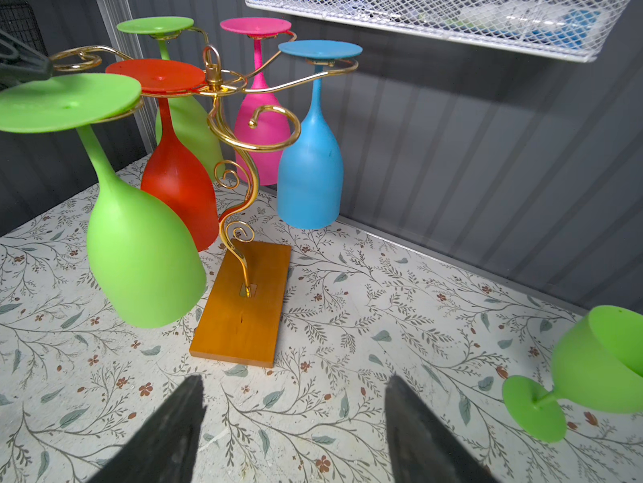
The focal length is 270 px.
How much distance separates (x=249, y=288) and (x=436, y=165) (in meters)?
0.38

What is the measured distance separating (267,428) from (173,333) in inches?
7.63

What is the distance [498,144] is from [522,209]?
11.8cm

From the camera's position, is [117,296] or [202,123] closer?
[117,296]

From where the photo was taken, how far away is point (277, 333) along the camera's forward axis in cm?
40.1

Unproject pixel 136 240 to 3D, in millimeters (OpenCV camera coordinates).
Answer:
(-127, 0, 174)

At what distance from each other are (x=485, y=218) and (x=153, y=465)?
574 millimetres

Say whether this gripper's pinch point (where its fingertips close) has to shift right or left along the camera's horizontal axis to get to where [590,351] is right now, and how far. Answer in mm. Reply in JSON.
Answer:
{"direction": "right", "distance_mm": 272}

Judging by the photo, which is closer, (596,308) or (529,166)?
(596,308)

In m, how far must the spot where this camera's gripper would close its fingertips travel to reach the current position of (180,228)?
0.16

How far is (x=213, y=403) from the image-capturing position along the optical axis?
1.141 feet

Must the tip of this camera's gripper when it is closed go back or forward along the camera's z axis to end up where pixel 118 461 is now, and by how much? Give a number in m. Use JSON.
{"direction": "back", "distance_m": 0.038}

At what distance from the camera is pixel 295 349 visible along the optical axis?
1.346 ft

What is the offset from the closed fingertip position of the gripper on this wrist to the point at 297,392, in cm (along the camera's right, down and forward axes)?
(-2.7, 14.3, 27.6)

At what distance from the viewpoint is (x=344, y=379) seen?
39.2cm

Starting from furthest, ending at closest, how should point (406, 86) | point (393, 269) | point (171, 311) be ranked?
1. point (393, 269)
2. point (406, 86)
3. point (171, 311)

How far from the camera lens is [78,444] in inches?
11.73

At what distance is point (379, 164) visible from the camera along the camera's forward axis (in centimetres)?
53.9

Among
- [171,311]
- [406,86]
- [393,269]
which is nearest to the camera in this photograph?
[171,311]

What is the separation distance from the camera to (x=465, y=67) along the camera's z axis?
40.3 cm

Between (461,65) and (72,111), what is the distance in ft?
1.52

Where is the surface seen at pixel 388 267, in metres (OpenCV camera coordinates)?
(0.127, 0.047, 0.542)

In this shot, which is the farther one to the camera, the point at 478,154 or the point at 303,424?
the point at 478,154

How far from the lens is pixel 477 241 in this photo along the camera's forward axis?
1.808ft

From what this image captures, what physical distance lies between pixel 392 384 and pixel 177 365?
1.251ft

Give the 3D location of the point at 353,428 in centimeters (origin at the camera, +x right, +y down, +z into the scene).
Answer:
(3.9, 22.3, 35.3)

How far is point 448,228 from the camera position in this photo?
1.838 feet
